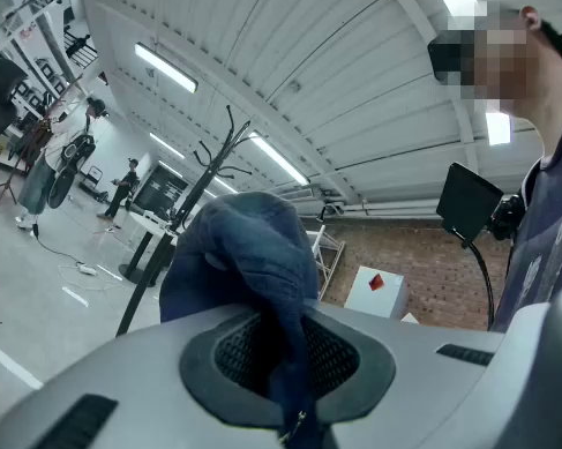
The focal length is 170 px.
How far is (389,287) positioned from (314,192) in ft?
6.958

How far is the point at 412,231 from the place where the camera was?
208.2 centimetres

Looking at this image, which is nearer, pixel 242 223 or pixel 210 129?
pixel 242 223

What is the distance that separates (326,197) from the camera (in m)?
3.196

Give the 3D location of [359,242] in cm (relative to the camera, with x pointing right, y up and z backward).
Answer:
(126.2, -30.6, -267.7)

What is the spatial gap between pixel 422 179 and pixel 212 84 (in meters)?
3.138

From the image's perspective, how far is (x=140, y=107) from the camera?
10.397 ft

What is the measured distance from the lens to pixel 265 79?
5.306 ft

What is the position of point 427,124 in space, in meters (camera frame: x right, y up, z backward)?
(1.432, 0.952, -1.241)

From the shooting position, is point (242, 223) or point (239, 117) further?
point (239, 117)

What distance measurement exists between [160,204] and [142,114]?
2.792 metres

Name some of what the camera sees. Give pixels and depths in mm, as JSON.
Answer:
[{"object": "cap", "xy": [244, 248], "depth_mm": 96}]

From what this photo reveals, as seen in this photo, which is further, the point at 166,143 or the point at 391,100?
the point at 166,143

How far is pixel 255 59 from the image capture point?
1.415 m

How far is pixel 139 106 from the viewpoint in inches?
123.82

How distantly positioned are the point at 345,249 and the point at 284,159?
5.756ft

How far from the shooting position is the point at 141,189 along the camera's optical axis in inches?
180.79

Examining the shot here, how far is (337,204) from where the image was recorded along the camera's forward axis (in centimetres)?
293.7
